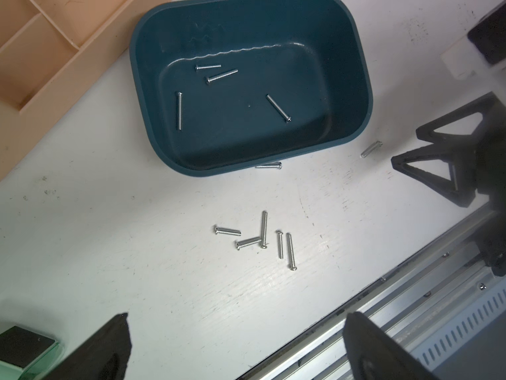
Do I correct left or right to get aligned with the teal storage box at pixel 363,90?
right
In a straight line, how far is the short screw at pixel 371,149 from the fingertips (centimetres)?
31.1 centimetres
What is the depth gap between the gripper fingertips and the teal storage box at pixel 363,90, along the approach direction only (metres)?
0.223 metres
